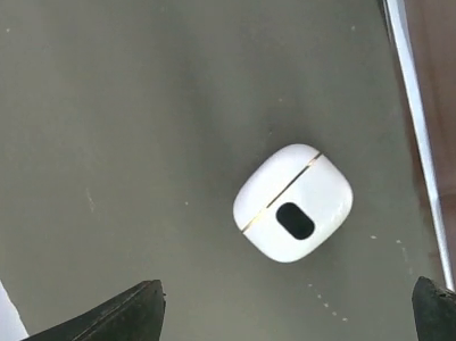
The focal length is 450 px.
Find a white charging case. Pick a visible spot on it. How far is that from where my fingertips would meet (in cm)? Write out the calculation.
Where the fingertips would meet: at (286, 292), depth ≈ 14.9 cm
White charging case: at (296, 200), depth ≈ 19.7 cm
Ahead = object depth - fingertip depth = 19.7 - 14.9 = 4.8 cm
Right of the fingertips ≈ 0.5 cm
Down from the fingertips ≈ -3.4 cm
Total distance = sqrt(ahead^2 + right^2 + down^2) = sqrt(4.8^2 + 0.5^2 + (-3.4)^2) = 5.9 cm
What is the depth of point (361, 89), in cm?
19.7
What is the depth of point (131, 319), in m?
0.120
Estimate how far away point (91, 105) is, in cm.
23.2
